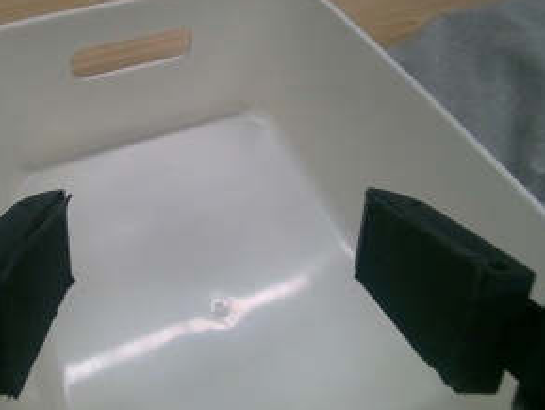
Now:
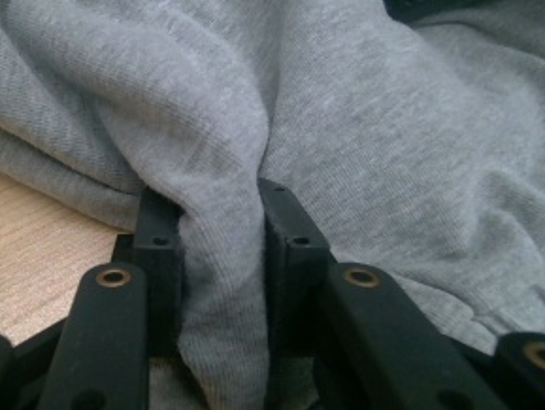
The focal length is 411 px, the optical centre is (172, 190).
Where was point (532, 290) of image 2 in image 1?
out of view
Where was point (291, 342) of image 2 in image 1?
moved
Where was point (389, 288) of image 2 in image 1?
on the gripper
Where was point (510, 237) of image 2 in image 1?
out of view
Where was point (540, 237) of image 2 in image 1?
out of view
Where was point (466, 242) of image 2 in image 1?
out of view
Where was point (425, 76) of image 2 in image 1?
out of view
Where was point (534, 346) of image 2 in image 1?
on the gripper
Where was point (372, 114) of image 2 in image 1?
out of view
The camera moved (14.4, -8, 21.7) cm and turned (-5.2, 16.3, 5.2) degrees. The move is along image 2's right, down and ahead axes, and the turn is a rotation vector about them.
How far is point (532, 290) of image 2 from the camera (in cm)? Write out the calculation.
Match in image 1: out of view, so can't triangulate
Estimated depth: about 8.7 cm
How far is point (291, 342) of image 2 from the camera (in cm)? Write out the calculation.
Match in image 1: it moved, so can't triangulate
Estimated depth: about 7.8 cm
